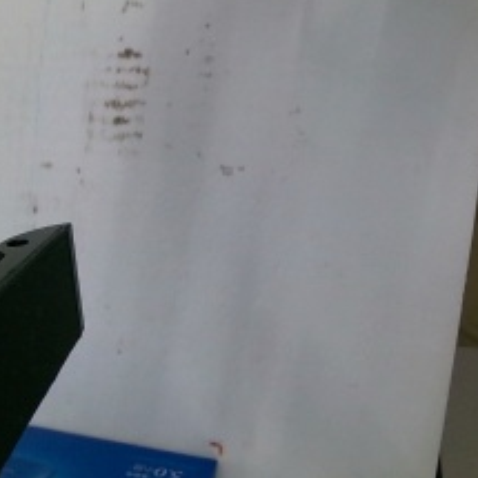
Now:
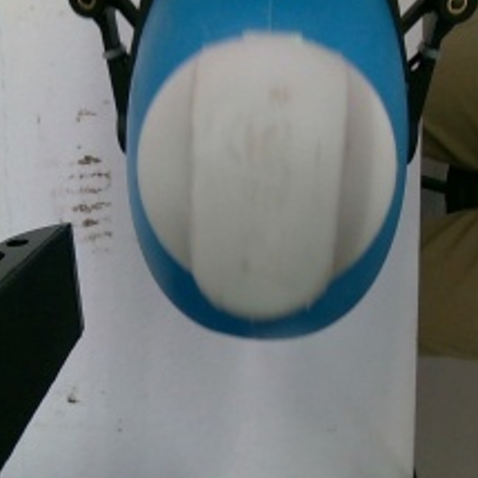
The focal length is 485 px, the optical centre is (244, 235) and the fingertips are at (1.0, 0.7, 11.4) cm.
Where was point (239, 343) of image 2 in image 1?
[261, 275]
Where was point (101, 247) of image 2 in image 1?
[129, 148]
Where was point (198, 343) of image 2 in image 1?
[217, 266]
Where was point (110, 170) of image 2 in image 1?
[149, 66]
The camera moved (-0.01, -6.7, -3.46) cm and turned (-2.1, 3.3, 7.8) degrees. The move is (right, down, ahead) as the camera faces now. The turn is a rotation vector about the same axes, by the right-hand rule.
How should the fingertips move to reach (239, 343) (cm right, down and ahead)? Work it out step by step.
Same point in image 1: (261, 275)
Lens distortion: small
Without the rotation = (261, 275) rotated by (2.1, -3.3, -7.8) degrees = (237, 256)
Disparity in y = 256 - 343 = -87 px
Pixels from centre = 256 - 235 = 21 px
Depth = (focal length * move down - pixels from centre * move ahead) / disparity = (485 * (-6.7) - 21 * (-3.46)) / (-87) = (-3249.5 - (-72.66)) / (-87) = -3176.84 / (-87) = 36.5 cm
Right of the camera = (x - centre x) * depth / focal length = (239 - 244) * 36.5 / 485 = -0.4 cm
Down from the camera = (y - centre y) * depth / focal length = (343 - 235) * 36.5 / 485 = 8.1 cm
From the fingertips = (right, down, depth) - fingertips = (-0.4, 8.1, 36.5) - (1.0, 0.7, 11.4) = (-1.4, 7.4, 25.1) cm
Between the fingers? no
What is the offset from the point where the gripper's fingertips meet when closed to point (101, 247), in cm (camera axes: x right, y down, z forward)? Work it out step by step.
Same point in image 1: (129, 148)
Lens distortion: small
Without the rotation = (129, 148) rotated by (2.1, -3.3, -7.8) degrees = (86, 147)
Disparity in y = 147 - 247 = -100 px
Pixels from centre = 147 - 235 = -88 px
Depth = (focal length * move down - pixels from centre * move ahead) / disparity = (485 * (-6.7) - (-88) * (-3.46)) / (-100) = (-3249.5 - 304.48) / (-100) = -3553.98 / (-100) = 35.5 cm
Right of the camera = (x - centre x) * depth / focal length = (101 - 244) * 35.5 / 485 = -10.5 cm
Down from the camera = (y - centre y) * depth / focal length = (247 - 235) * 35.5 / 485 = 0.9 cm
From the fingertips = (right, down, depth) - fingertips = (-10.5, 0.9, 35.5) - (1.0, 0.7, 11.4) = (-11.5, 0.2, 24.1) cm
Between the fingers? no
